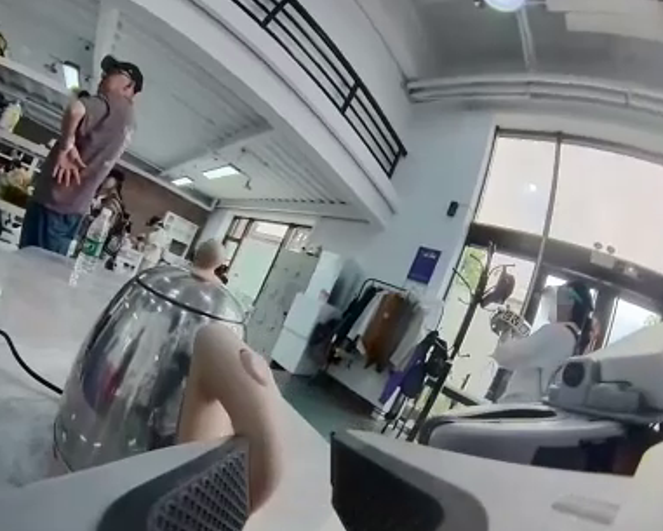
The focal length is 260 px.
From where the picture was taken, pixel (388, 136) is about 3.8 m away.
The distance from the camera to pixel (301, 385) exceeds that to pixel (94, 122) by 2.1 m.
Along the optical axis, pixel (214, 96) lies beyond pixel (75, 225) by 1.7 m.
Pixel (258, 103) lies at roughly 2.1 m from the camera.
